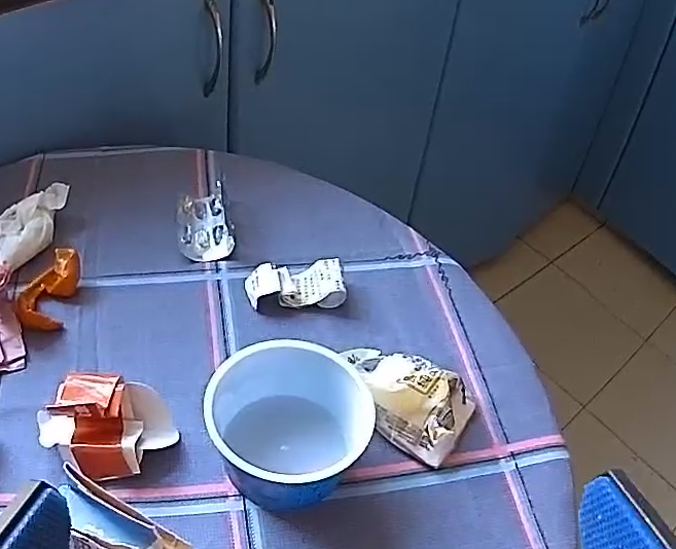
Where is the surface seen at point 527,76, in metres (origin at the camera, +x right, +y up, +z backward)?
(0.337, 0.354, -1.054)

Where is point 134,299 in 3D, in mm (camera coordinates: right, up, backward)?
(-140, -17, -421)

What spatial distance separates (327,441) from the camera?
1.184ft

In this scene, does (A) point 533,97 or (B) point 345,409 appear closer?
(B) point 345,409

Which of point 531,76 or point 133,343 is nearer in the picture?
point 133,343

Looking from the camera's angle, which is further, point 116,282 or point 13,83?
point 13,83

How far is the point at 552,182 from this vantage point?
56.93 inches

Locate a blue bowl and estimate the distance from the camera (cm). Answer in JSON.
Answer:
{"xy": [290, 421], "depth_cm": 36.8}

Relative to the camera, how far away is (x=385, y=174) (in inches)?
37.75

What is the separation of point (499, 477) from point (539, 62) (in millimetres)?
896

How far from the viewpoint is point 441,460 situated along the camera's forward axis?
1.175 ft

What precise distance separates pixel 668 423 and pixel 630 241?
1.942ft

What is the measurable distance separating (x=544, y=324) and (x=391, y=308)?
973 mm

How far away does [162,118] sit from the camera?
618 millimetres

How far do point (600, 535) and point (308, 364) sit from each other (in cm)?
25.6

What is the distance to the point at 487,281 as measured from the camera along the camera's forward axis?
138.7 cm

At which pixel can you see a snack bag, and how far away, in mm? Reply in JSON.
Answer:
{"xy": [417, 405], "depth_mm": 361}

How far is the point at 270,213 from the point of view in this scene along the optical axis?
50.3 centimetres

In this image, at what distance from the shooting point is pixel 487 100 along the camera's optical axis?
3.355 ft
